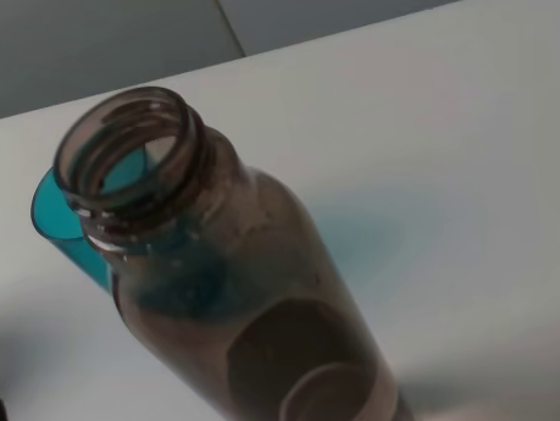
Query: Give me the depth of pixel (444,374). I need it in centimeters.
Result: about 35.8 cm
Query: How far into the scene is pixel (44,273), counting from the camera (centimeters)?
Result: about 47.4 cm
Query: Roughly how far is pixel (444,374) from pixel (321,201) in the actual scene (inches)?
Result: about 5.2 in
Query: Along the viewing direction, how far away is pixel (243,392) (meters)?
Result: about 0.229 m
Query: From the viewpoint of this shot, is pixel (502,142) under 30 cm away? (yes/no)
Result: no
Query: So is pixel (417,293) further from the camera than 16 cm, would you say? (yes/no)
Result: yes
